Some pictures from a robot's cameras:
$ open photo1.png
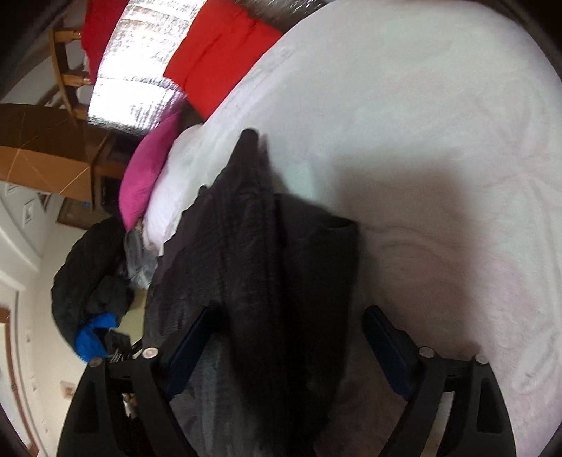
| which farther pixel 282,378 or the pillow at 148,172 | the pillow at 148,172 |
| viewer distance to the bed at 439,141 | 0.08 m |
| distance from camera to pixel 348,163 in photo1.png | 0.13 m |
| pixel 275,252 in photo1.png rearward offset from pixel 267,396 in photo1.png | 0.03 m |
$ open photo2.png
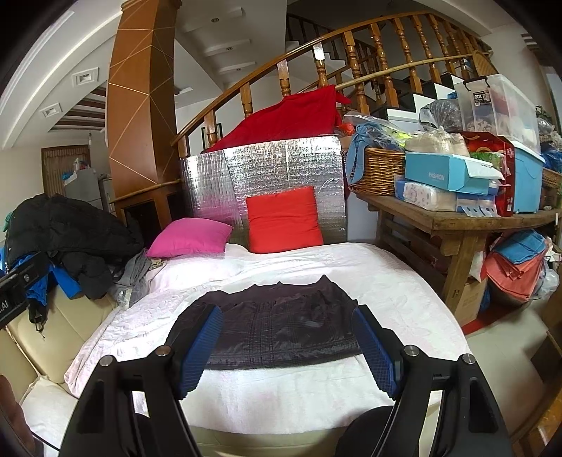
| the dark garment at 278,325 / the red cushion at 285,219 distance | 0.75 m |
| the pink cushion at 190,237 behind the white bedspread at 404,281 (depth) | 0.22 m |
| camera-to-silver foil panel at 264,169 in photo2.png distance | 1.18 m |
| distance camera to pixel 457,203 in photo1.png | 0.08 m |
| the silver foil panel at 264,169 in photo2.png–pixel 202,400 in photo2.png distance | 1.14 m |
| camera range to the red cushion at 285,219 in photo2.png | 1.14 m |
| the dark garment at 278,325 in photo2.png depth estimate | 0.46 m |
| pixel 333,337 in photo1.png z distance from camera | 0.10 m |
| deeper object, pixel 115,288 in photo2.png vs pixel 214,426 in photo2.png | pixel 115,288 in photo2.png |
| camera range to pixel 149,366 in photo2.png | 0.06 m |
